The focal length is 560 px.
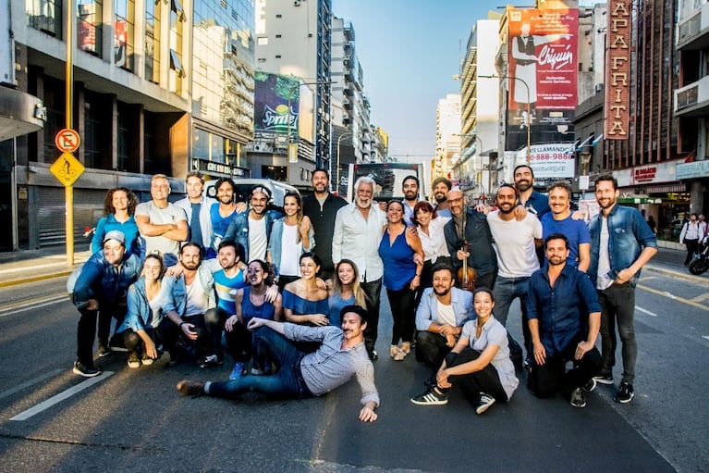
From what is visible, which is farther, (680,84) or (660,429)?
(680,84)

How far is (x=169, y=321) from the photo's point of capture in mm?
5512

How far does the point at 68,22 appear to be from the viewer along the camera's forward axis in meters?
16.0

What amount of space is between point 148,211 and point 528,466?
454 centimetres

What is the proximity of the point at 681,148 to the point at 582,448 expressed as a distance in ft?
96.1

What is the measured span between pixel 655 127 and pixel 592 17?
32.7 m

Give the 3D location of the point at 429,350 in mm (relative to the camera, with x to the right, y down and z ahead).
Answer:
(735, 1115, 5445)

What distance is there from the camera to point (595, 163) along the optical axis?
41.9 metres

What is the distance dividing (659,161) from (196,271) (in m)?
31.1

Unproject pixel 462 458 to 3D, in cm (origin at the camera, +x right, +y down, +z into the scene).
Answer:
(69, 142, 355)

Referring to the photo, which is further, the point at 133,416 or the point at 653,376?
the point at 653,376

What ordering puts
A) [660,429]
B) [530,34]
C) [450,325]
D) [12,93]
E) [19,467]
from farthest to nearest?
[530,34] > [12,93] > [450,325] > [660,429] > [19,467]

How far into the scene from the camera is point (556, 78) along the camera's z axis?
57875mm

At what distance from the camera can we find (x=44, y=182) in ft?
69.5

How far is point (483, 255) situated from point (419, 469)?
113 inches

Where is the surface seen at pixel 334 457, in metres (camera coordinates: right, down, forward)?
(-0.13, 1.41, 3.55)

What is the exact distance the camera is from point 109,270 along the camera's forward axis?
5.45m

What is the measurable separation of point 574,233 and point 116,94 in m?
28.0

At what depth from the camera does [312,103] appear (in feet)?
238

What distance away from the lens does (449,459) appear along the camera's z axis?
354cm

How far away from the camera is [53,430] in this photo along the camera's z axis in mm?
3881

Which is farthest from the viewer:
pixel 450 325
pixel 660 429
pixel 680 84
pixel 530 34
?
pixel 530 34

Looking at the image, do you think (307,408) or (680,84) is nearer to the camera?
(307,408)
